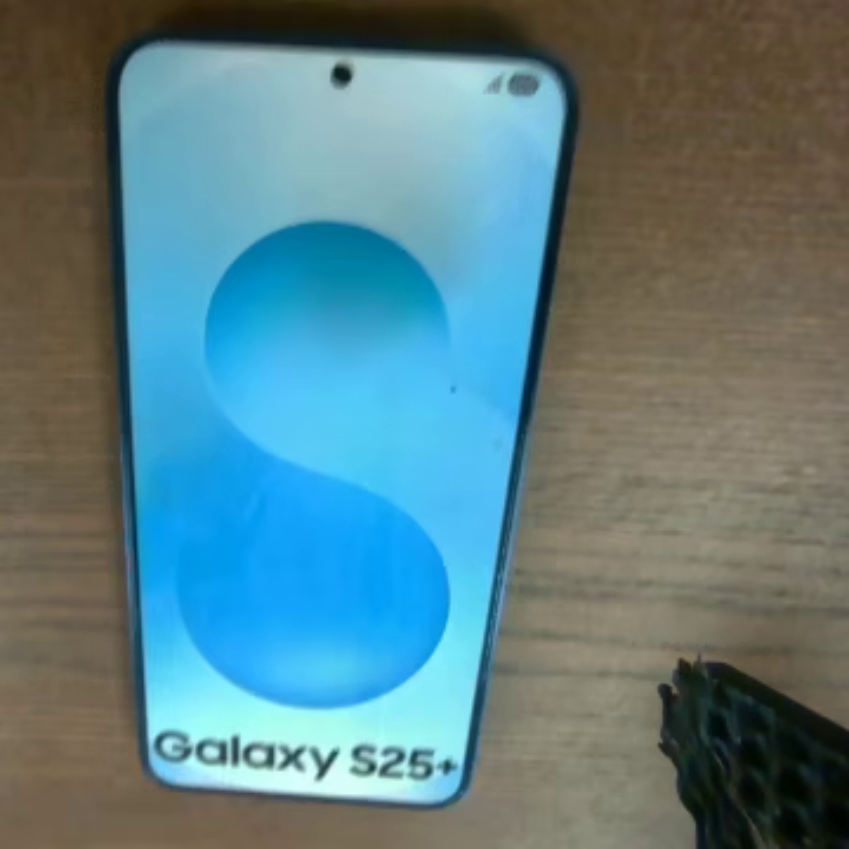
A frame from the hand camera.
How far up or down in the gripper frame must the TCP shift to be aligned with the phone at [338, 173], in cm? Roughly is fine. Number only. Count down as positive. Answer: -5
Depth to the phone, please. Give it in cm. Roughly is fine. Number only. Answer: 13
